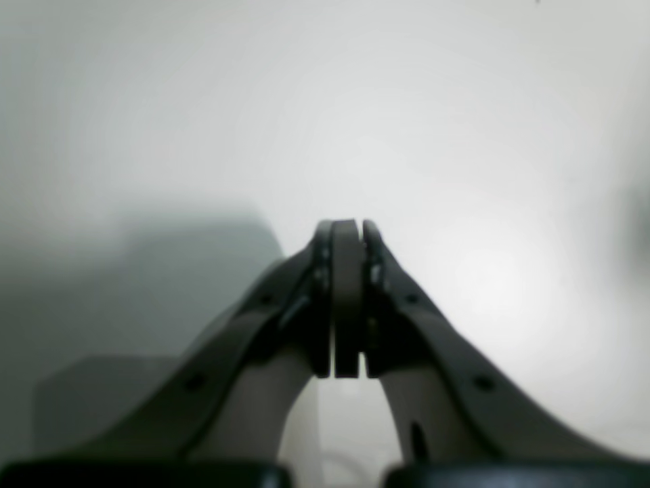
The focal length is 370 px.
Query: Calculate the distance from the spot at (112, 232) to the spot at (108, 367). (in m) Roughly is fine.
Result: Around 0.05 m, point to point.
Query: Work out how far the spot at (541, 387) is from the camera's viewpoint. (in m) Roughly is fine.
Result: I'd estimate 0.16 m.
Query: Assess if the spot at (619, 424) is at a larger distance from the camera than the spot at (112, 232). Reply YES or NO.
Result: YES.
Query: distance from camera to the spot at (108, 367)? (in m) Roughly is fine.
Result: 0.14 m or so.
